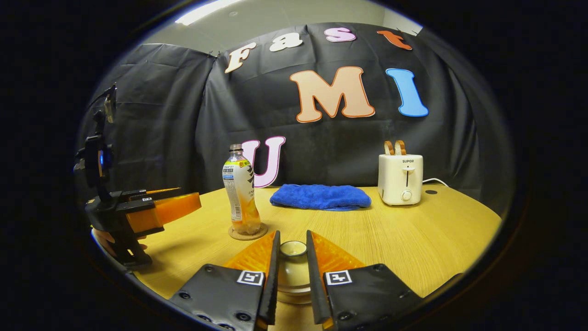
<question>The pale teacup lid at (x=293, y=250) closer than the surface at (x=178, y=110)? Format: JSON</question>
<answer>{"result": true}</answer>
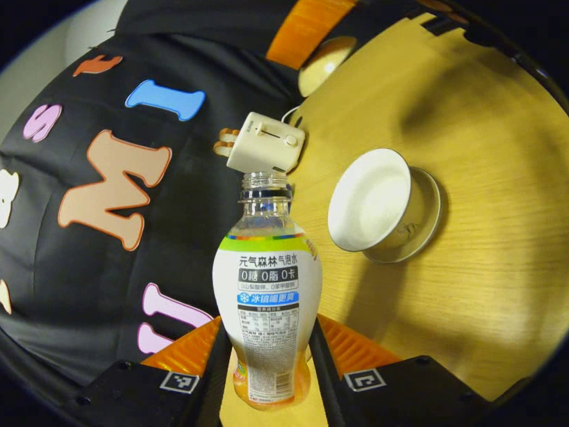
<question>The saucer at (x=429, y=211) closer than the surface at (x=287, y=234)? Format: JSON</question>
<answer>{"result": false}</answer>
